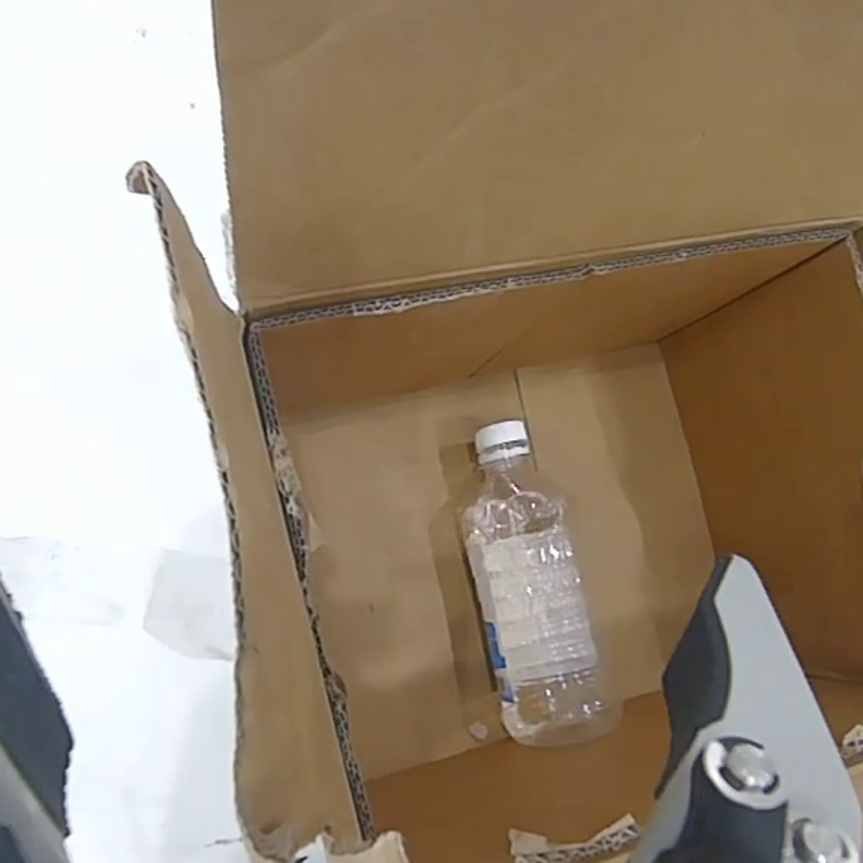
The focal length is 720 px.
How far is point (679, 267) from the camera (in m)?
0.32
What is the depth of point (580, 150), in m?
0.25
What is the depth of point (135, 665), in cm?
40.2
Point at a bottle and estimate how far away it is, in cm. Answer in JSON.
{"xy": [525, 568], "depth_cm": 40.2}
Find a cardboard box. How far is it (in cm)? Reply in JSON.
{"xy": [577, 177], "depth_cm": 25.8}
